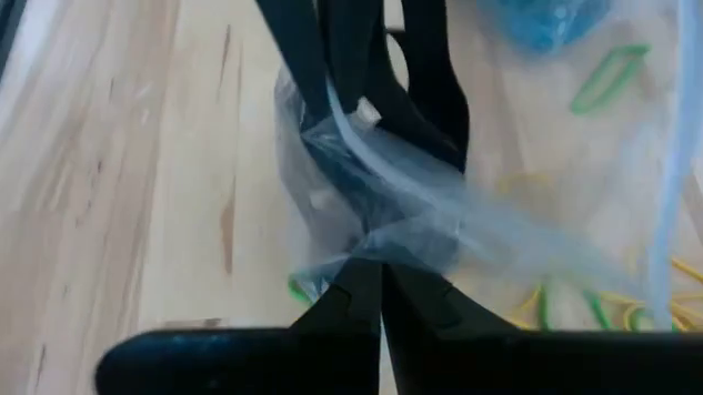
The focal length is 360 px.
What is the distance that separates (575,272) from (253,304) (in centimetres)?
17.1

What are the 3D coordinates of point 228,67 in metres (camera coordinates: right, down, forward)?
(-0.078, -0.083, 0.229)

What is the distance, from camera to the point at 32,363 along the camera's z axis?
165 mm

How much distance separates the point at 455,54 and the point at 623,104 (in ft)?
0.377

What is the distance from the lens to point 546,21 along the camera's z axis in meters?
0.218

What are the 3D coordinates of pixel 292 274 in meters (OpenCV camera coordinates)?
(-0.030, 0.040, 0.186)

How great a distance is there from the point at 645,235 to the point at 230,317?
232 millimetres

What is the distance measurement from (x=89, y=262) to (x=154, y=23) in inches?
6.24

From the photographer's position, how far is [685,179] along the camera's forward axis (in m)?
0.219

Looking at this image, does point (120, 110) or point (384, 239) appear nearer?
point (384, 239)

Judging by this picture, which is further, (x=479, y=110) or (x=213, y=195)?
(x=479, y=110)

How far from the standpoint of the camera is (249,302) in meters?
0.180

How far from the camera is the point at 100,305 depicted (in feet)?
0.574

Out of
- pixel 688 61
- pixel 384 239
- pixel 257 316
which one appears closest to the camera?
pixel 384 239

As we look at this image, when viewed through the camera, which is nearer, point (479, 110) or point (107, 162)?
point (107, 162)

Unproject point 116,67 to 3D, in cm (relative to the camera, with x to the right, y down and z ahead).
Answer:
(-14.7, -8.2, 22.4)

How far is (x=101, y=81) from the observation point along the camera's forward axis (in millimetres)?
220

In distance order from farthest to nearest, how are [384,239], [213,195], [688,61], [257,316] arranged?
[688,61]
[213,195]
[257,316]
[384,239]

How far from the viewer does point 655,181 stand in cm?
21.8

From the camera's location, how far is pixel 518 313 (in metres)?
0.186

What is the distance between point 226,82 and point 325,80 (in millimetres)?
175

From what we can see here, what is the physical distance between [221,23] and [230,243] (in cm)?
15.1

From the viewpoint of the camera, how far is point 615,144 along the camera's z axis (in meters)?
0.225
